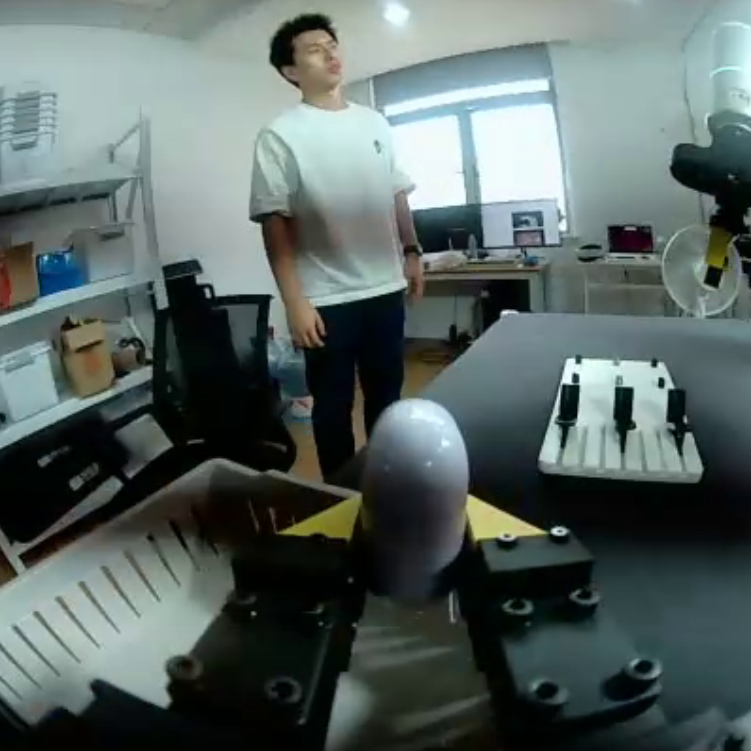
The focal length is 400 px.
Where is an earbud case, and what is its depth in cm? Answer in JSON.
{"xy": [414, 495], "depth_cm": 8.1}
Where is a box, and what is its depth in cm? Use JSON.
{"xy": [119, 614], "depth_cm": 15.9}
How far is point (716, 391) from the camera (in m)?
0.412
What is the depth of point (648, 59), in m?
2.074
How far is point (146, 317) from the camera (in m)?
1.805
